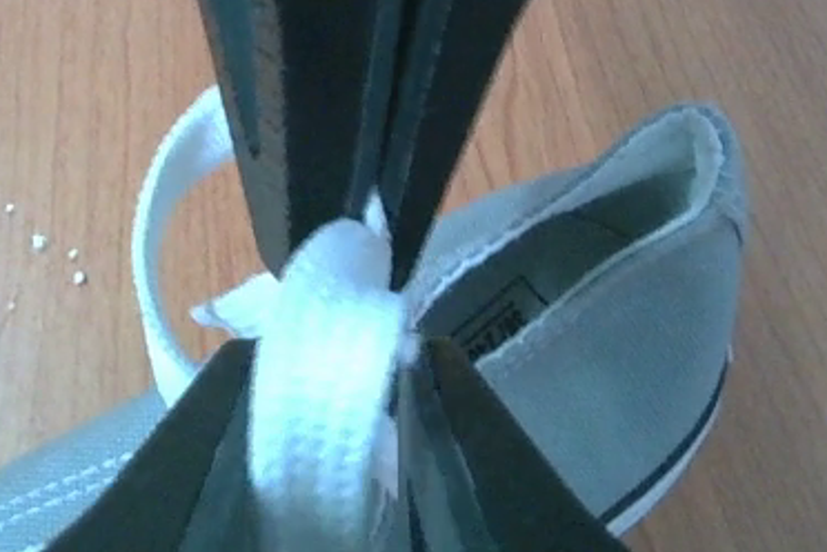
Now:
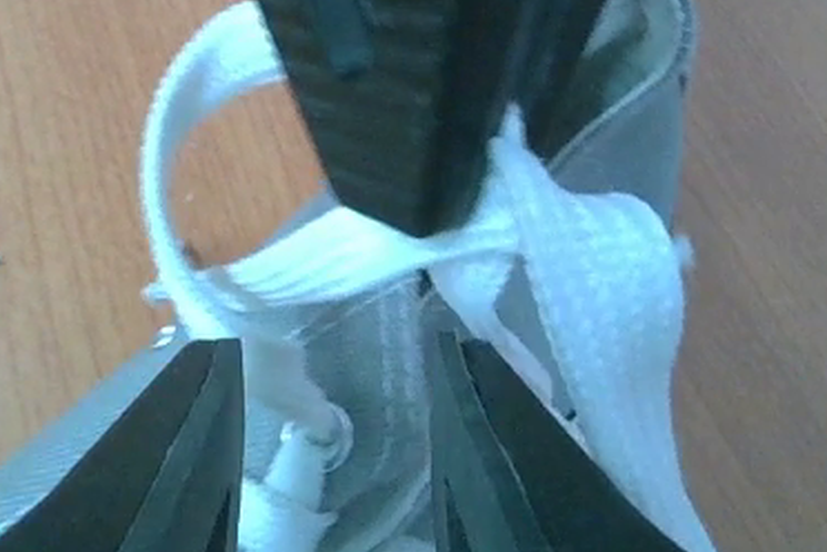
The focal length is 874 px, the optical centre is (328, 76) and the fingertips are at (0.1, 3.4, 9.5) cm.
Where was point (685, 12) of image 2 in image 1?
[726, 155]
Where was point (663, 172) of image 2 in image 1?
[717, 316]
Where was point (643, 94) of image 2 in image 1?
[674, 232]
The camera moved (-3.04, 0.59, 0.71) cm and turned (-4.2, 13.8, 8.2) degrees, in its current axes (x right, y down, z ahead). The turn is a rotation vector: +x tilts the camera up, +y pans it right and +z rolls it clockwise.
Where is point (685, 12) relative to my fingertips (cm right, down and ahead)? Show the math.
Match in image 1: (726, 155)
Lens distortion: small
Corrected for the turn = (726, 155) rotated by (4.2, -13.8, -8.2) degrees = (495, 48)
Shift in x = 495 - 685 = -190 px
Pixels from centre = 495 - 328 = 167 px
Depth = (focal length * move right - pixels from centre * move ahead) / shift = (874 * (-3.04) - 167 * 0.71) / (-190) = (-2656.96 - 118.57) / (-190) = -2775.53 / (-190) = 14.6 cm
Right of the camera = (x - centre x) * depth / focal length = (685 - 328) * 14.6 / 874 = 6.0 cm
Down from the camera = (y - centre y) * depth / focal length = (12 - 76) * 14.6 / 874 = -1.1 cm
From the fingertips = (right, down, depth) - fingertips = (6.0, -1.1, 14.6) - (0.1, 3.4, 9.5) = (5.9, -4.5, 5.1) cm
Would closing now pinch that exact spot? no
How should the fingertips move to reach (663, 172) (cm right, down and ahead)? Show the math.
Match in image 1: (717, 316)
Lens distortion: small
Corrected for the turn = (717, 316) rotated by (4.2, -13.8, -8.2) degrees = (504, 195)
Shift in x = 504 - 663 = -159 px
Pixels from centre = 504 - 328 = 176 px
Depth = (focal length * move right - pixels from centre * move ahead) / shift = (874 * (-3.04) - 176 * 0.71) / (-159) = (-2656.96 - 124.96) / (-159) = -2781.92 / (-159) = 17.5 cm
Right of the camera = (x - centre x) * depth / focal length = (663 - 328) * 17.5 / 874 = 6.7 cm
Down from the camera = (y - centre y) * depth / focal length = (172 - 76) * 17.5 / 874 = 1.9 cm
From the fingertips = (right, down, depth) - fingertips = (6.7, 1.9, 17.5) - (0.1, 3.4, 9.5) = (6.6, -1.5, 8.0) cm
Would closing now pinch that exact spot? no
